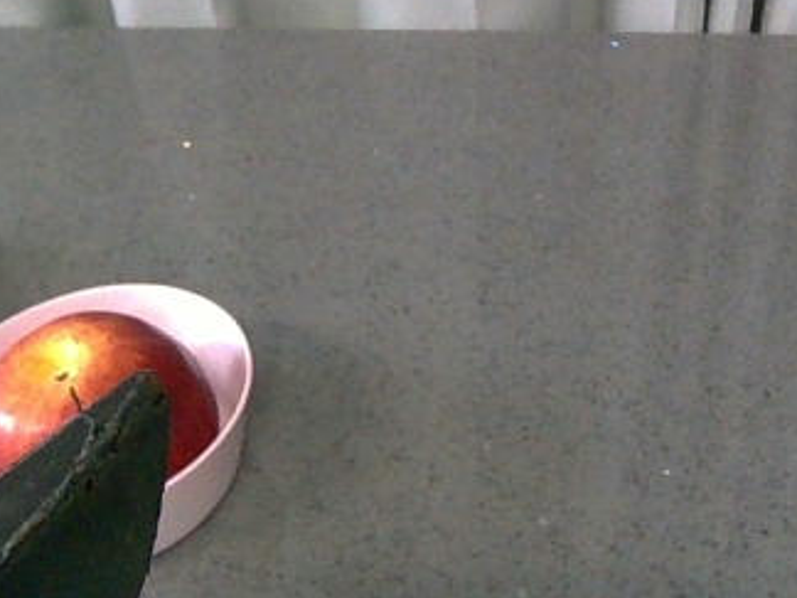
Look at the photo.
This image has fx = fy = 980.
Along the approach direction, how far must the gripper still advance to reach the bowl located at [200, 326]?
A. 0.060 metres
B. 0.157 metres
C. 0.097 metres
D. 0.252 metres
D.
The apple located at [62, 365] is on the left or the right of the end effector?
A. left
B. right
A.
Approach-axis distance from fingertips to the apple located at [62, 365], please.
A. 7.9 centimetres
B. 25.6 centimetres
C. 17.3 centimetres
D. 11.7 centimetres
C.
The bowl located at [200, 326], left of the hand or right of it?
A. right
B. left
B.
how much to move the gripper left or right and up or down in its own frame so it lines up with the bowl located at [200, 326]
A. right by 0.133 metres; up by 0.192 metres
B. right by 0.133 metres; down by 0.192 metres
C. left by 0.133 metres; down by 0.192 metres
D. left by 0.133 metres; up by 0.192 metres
C.
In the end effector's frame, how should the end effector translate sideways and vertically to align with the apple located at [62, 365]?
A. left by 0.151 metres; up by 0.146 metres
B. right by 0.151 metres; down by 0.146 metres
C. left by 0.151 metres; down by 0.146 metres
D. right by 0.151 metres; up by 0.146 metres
C.
